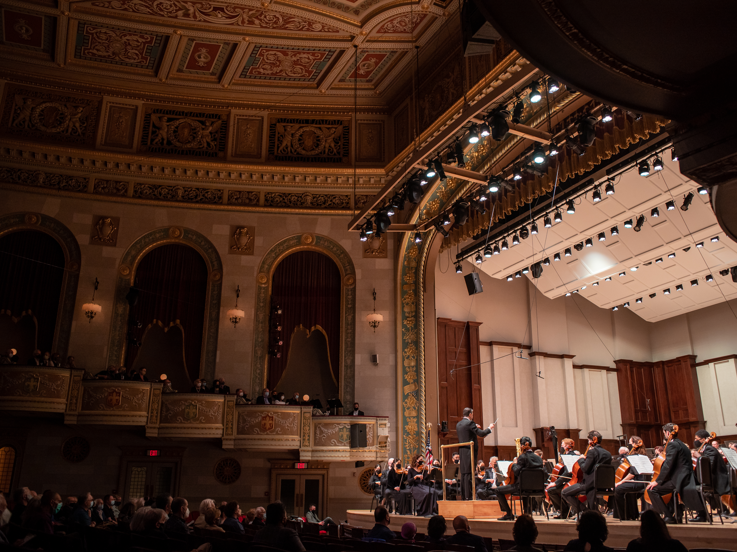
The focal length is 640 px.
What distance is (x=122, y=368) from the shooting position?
595 inches

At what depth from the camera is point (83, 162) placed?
16.8m

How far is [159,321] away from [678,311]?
52.6 feet

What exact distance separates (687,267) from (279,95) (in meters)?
12.2

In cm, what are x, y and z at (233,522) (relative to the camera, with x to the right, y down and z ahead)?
(-139, 253, 654)

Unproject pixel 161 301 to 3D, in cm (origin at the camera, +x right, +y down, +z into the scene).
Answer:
(-546, 67, 1681)

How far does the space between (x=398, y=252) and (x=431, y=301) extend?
1.62m

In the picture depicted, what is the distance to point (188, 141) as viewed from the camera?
1768cm

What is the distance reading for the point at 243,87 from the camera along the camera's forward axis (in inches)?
694

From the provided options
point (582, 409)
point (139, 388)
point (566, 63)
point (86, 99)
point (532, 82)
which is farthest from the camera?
point (582, 409)

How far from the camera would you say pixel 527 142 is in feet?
46.6

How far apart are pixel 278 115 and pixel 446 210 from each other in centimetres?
663

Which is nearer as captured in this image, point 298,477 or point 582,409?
point 298,477

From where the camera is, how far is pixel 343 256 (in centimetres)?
1760

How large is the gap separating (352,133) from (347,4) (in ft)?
13.4

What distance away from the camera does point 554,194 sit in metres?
14.0

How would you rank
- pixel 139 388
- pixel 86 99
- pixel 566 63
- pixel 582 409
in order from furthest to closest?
pixel 582 409 > pixel 86 99 > pixel 139 388 > pixel 566 63

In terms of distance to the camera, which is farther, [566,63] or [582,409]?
[582,409]

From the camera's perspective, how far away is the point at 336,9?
14.8 meters

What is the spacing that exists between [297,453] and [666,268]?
36.6ft

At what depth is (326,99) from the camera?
18.1m

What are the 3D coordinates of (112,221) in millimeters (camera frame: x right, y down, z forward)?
(-6717, -1436, 16749)

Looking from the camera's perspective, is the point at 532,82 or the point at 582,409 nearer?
the point at 532,82
